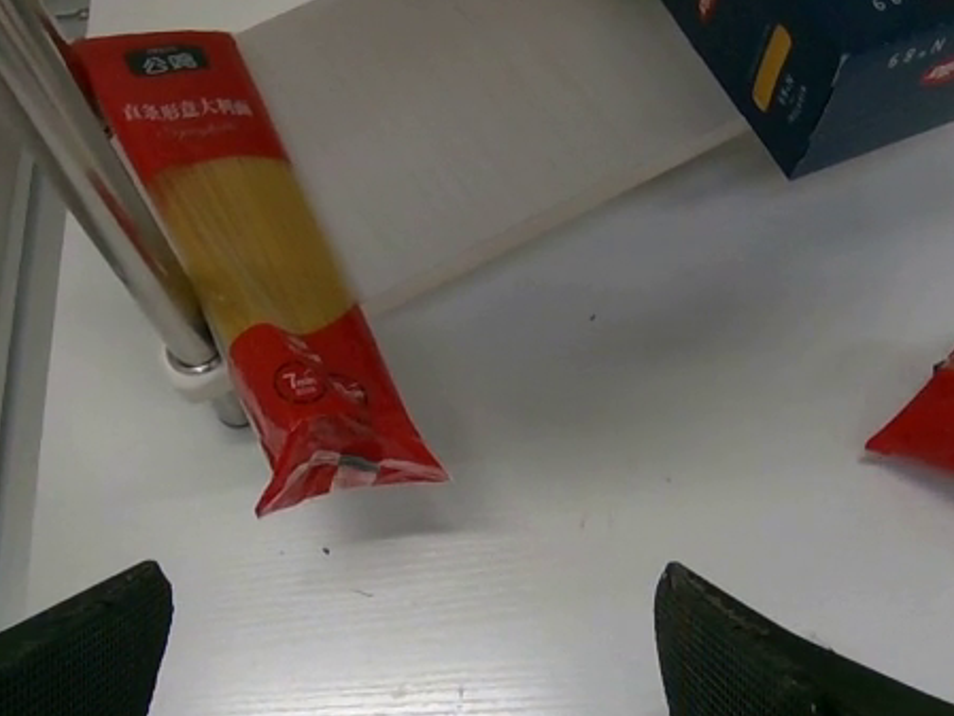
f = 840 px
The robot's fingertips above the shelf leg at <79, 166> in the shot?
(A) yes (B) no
(B) no
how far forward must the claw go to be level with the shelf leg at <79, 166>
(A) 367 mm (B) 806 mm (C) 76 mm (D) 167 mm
(D) 167 mm
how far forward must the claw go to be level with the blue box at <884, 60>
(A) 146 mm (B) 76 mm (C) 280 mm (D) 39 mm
(C) 280 mm
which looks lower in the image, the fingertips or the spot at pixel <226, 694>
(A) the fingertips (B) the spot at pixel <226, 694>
(B) the spot at pixel <226, 694>
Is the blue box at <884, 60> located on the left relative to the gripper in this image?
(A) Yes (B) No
(B) No
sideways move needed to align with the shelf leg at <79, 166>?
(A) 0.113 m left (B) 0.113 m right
(A) 0.113 m left
